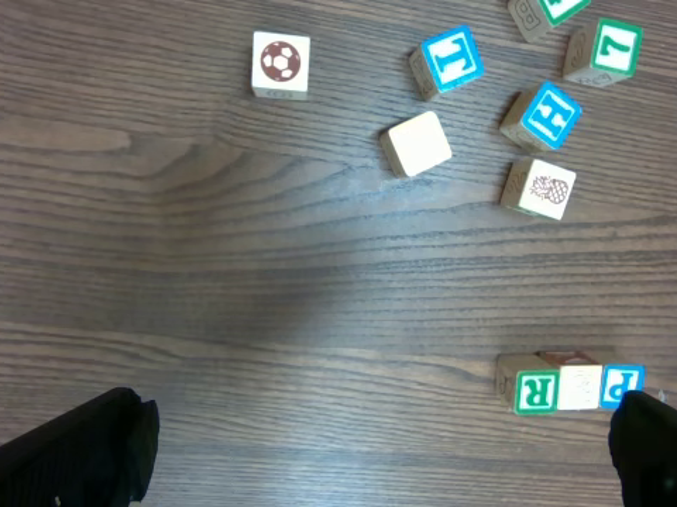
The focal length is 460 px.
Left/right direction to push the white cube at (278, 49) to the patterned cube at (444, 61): right.
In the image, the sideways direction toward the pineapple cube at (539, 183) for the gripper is right.
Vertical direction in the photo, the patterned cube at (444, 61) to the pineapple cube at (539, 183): down.
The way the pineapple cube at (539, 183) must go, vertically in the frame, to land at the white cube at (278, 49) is up.
